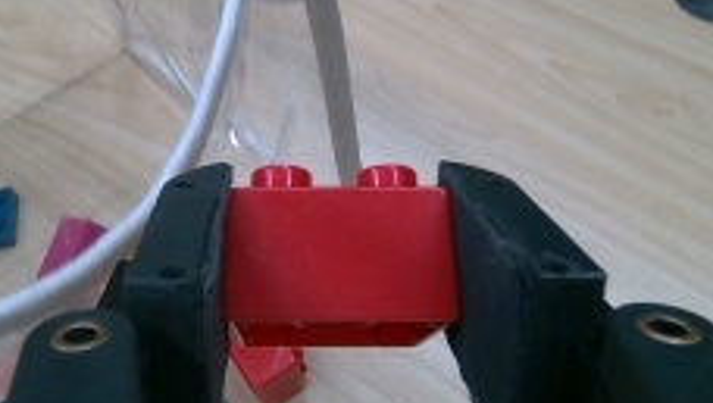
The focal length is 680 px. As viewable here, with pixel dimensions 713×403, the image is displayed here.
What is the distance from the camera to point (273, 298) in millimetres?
94

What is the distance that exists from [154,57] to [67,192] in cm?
10.0

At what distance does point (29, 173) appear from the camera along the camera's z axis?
346mm

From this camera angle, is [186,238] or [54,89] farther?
[54,89]

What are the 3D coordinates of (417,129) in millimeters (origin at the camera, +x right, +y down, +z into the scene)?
(30, -37, 354)

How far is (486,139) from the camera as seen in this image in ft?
1.15

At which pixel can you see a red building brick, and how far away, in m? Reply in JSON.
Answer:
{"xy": [339, 260], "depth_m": 0.096}

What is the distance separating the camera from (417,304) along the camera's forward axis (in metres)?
0.10

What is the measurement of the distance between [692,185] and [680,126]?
0.116 ft

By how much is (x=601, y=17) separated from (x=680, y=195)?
0.12 meters

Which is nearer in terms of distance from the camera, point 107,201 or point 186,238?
point 186,238

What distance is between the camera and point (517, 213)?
0.09 metres

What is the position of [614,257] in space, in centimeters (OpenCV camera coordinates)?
(11.1, 2.4, 31.2)

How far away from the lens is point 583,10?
397 millimetres

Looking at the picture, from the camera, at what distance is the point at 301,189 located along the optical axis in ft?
0.32

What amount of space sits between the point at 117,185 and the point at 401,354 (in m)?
0.17

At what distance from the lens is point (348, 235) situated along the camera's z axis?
97 mm

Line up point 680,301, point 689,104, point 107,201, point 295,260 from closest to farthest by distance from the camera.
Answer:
point 295,260, point 680,301, point 107,201, point 689,104
